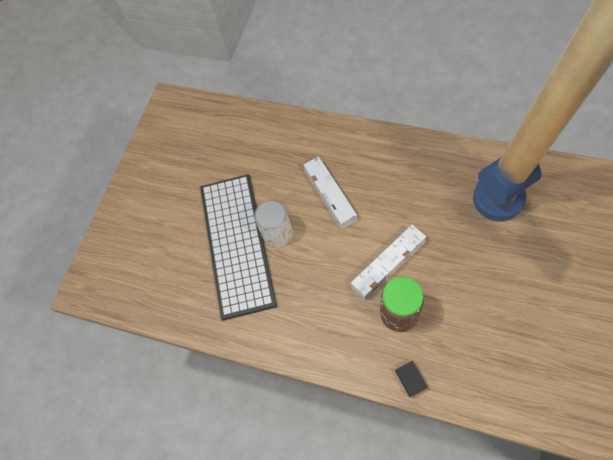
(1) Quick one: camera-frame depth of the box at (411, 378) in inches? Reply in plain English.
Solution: Its depth is about 43.2 inches.
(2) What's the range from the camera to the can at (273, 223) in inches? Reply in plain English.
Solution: About 46.5 inches.
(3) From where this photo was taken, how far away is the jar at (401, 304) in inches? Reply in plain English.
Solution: I'd estimate 41.3 inches.
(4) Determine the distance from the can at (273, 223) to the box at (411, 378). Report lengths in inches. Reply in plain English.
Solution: They're about 17.3 inches apart.
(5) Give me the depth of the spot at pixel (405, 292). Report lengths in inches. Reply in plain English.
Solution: 41.6 inches from the camera.
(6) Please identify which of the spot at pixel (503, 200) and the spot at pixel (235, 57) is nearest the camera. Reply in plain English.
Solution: The spot at pixel (503, 200) sits closer.
